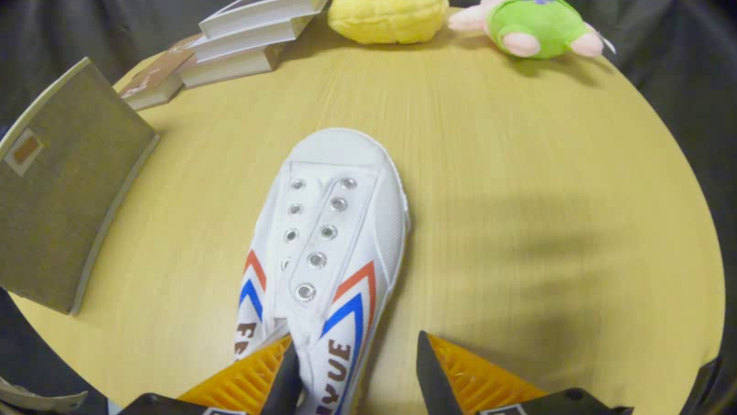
The camera's distance to point (x=369, y=181) comes out to 17.6 cm.
Looking at point (x=493, y=92) and point (x=167, y=107), the one further back is point (x=167, y=107).
The z-distance from the camera to point (x=270, y=409) is 7.6 cm.
Point (x=267, y=95) lies at roughly 33.0 cm from the camera.
Of point (x=385, y=125) and point (x=290, y=376), the more distant from the viewpoint is point (x=385, y=125).
